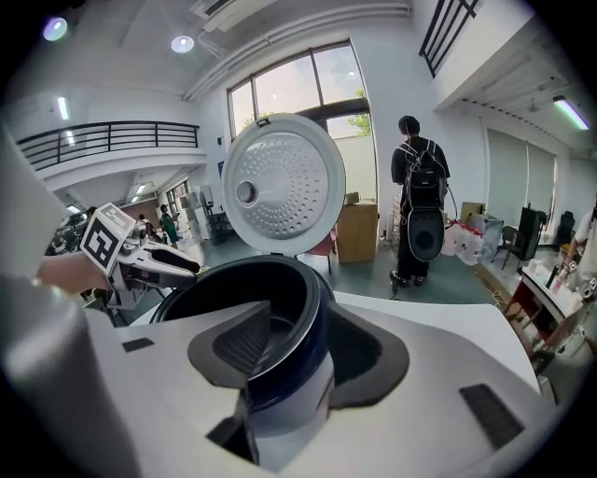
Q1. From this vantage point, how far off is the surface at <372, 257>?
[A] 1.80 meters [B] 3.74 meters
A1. A

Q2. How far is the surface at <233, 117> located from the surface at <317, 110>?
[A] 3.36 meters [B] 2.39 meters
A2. B

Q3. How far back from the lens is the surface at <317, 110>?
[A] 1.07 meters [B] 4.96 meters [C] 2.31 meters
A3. C

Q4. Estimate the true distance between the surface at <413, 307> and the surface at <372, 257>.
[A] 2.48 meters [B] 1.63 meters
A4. B

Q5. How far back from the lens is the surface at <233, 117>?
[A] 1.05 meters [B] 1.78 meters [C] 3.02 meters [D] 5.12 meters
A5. C

